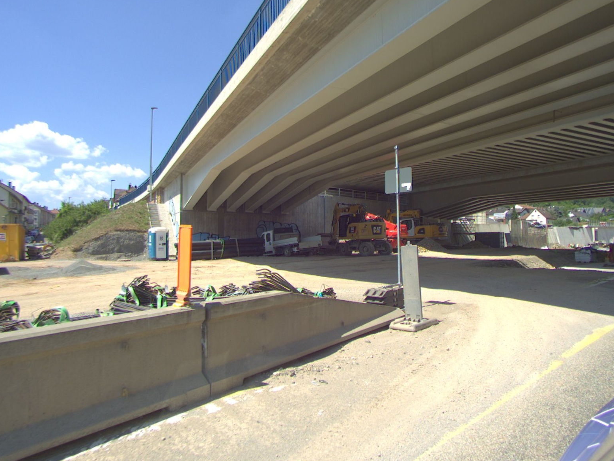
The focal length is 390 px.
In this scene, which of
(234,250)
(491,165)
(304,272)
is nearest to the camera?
(304,272)

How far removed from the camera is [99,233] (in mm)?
30619

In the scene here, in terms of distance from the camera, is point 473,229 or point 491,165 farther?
point 473,229

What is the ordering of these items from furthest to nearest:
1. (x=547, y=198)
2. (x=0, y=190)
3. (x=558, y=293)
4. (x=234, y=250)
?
(x=0, y=190)
(x=547, y=198)
(x=234, y=250)
(x=558, y=293)

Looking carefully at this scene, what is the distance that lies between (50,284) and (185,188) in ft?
56.0

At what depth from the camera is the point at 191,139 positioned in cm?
2197

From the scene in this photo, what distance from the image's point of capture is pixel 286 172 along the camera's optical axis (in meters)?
27.9

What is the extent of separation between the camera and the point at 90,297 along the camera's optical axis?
11.3 m

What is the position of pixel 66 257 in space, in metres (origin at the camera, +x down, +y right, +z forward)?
(1.93, -17.98, 28.52)

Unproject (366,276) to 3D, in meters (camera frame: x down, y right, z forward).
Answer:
(1.63, 2.19, 14.60)

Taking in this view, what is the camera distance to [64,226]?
60.6m

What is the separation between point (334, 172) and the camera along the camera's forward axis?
25.9m

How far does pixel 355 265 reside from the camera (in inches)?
805

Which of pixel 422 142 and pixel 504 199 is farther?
pixel 504 199

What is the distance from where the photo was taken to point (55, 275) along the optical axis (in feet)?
55.7

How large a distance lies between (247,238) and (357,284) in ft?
56.5

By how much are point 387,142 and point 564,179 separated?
26.0 metres

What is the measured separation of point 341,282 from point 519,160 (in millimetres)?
25442

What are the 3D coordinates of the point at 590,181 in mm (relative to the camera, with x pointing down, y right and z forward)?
(-3957, 23559, 33677)

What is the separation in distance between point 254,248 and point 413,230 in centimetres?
1816

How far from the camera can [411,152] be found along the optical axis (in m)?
22.4

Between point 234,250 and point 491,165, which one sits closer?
point 234,250

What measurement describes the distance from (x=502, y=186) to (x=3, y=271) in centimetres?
4195
